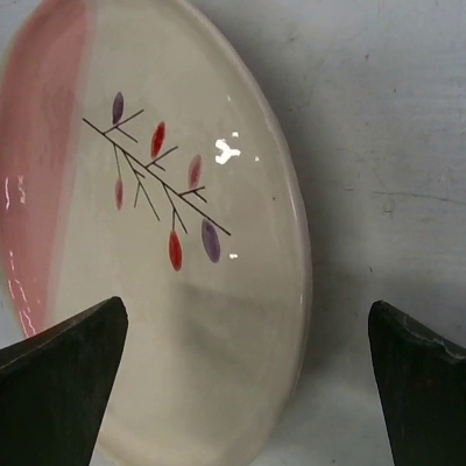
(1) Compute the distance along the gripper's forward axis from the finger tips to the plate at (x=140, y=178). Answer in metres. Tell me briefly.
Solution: The gripper's remaining advance to be level with the plate at (x=140, y=178) is 0.060 m.
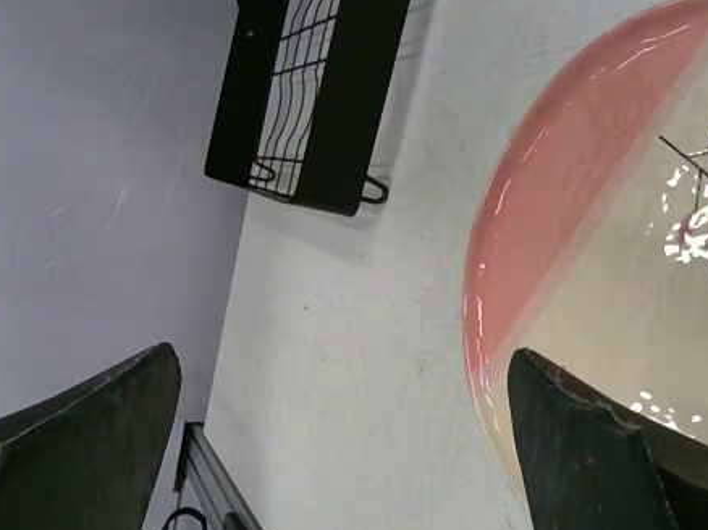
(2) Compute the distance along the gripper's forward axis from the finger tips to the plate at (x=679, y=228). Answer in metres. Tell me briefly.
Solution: The gripper's remaining advance to be level with the plate at (x=679, y=228) is 0.077 m.
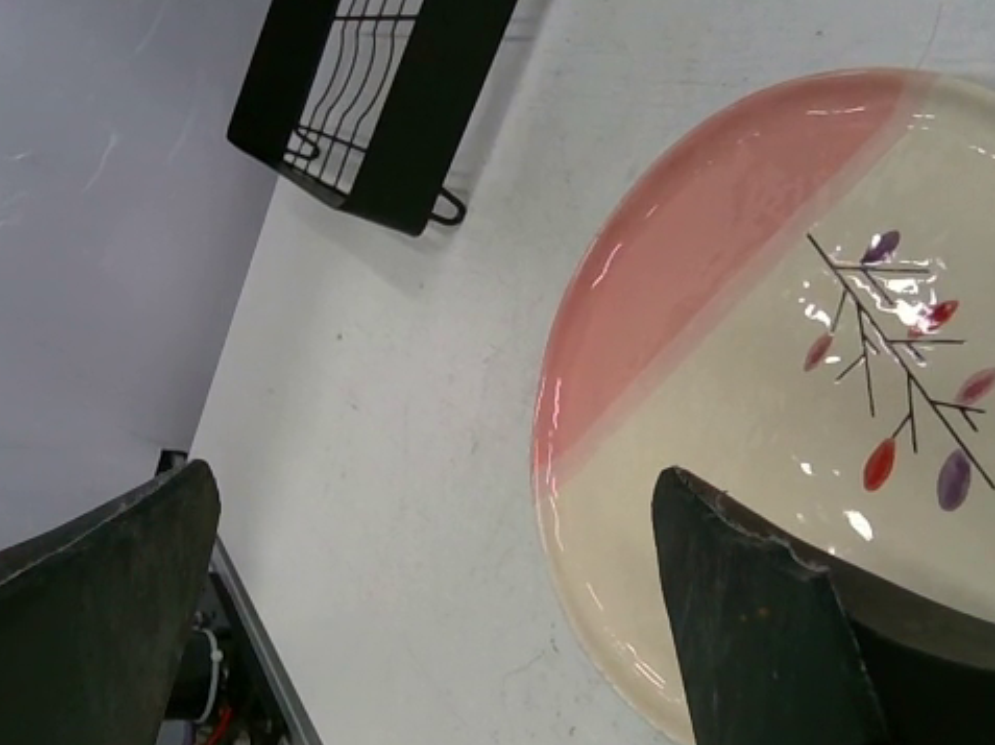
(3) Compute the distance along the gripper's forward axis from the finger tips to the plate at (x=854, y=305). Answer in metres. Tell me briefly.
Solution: The gripper's remaining advance to be level with the plate at (x=854, y=305) is 0.086 m.
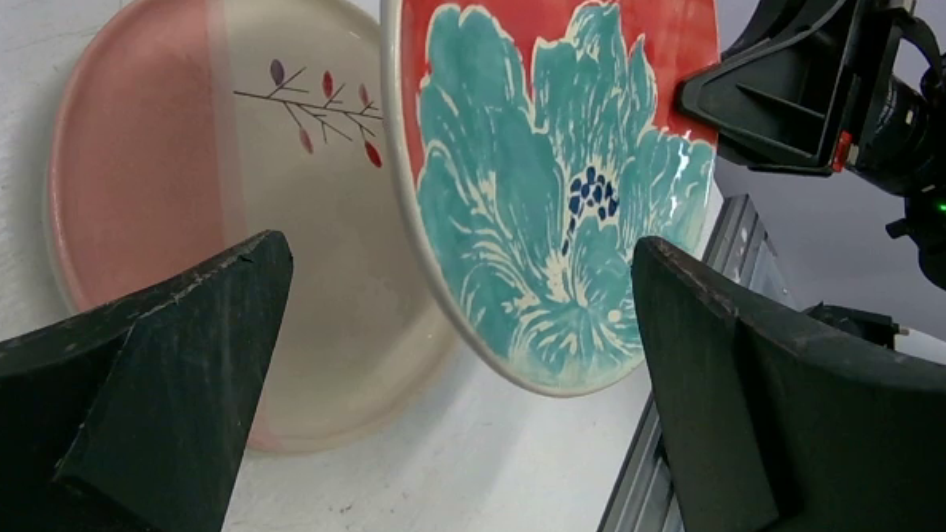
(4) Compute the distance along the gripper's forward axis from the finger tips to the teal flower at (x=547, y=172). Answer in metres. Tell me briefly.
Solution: The gripper's remaining advance to be level with the teal flower at (x=547, y=172) is 0.049 m.
